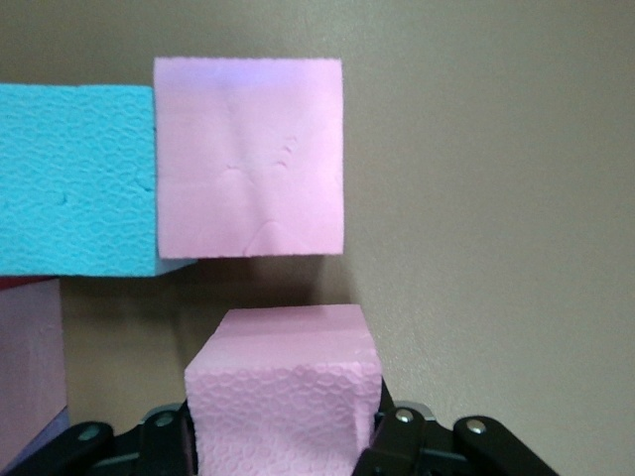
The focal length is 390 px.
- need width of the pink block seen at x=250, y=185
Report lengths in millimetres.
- 59 millimetres
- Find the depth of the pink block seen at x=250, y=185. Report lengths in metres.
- 0.124 metres
